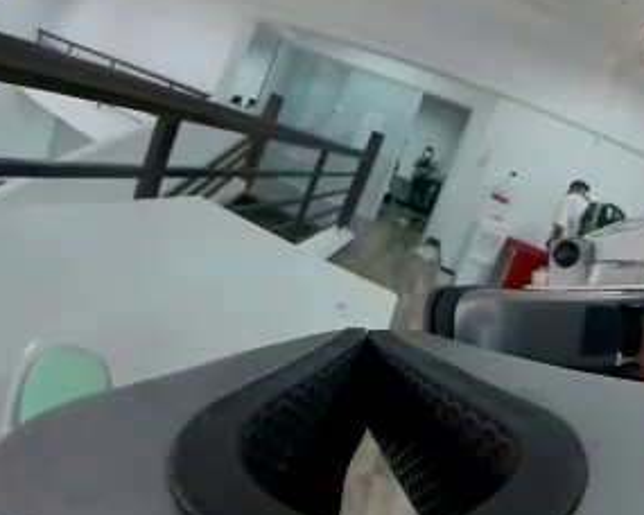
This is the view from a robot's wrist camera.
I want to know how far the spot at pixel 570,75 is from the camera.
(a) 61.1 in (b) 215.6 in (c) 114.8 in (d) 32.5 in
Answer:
c
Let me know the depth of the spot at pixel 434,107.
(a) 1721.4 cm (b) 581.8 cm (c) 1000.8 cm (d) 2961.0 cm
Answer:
b
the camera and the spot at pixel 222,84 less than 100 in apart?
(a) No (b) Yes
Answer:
a
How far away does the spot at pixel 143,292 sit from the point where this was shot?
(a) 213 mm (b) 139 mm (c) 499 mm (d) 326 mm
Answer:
c
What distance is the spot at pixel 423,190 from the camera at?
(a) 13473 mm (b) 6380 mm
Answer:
b
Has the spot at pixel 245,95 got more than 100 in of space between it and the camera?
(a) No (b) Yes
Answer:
b
